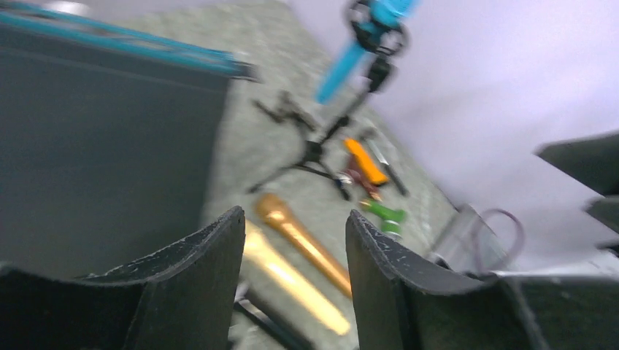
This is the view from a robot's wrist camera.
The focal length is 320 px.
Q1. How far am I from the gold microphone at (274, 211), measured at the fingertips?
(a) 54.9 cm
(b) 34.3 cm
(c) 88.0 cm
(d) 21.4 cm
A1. (b) 34.3 cm

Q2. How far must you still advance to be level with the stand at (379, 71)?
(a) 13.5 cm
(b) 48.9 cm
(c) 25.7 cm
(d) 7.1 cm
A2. (c) 25.7 cm

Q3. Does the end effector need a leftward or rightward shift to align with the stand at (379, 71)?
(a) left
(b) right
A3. (b) right

